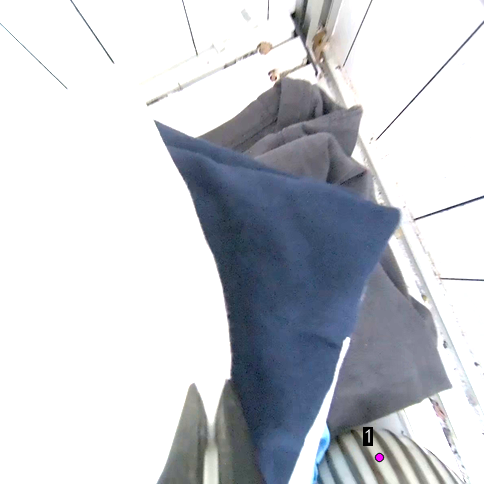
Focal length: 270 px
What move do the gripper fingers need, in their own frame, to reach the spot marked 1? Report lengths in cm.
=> right by 10.4, down by 9.7, forward by 2.9
